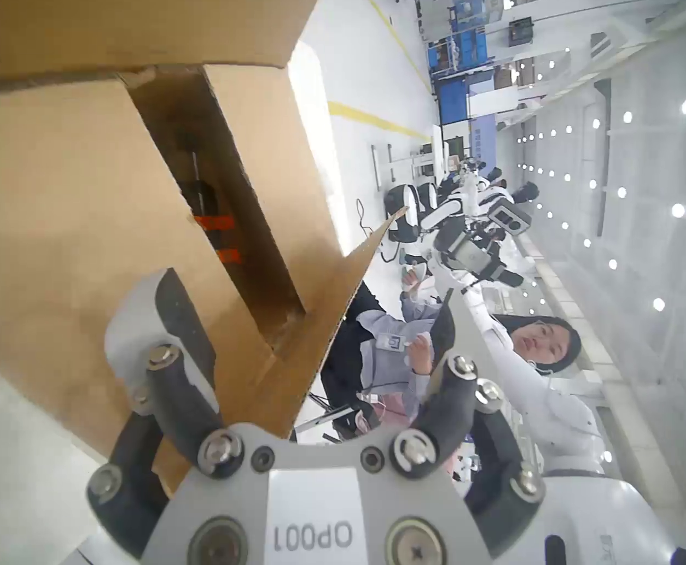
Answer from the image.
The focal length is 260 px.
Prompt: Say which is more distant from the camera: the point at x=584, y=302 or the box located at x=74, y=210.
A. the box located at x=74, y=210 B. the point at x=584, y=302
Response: B. the point at x=584, y=302

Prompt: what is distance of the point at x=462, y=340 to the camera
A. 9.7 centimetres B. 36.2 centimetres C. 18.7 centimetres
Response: A. 9.7 centimetres

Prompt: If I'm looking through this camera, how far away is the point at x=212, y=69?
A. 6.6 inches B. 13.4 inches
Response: A. 6.6 inches

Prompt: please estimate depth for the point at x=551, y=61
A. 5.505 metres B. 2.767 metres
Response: A. 5.505 metres

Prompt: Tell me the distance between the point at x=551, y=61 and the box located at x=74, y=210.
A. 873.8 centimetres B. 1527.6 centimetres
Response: A. 873.8 centimetres

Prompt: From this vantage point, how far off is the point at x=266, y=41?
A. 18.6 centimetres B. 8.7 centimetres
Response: A. 18.6 centimetres

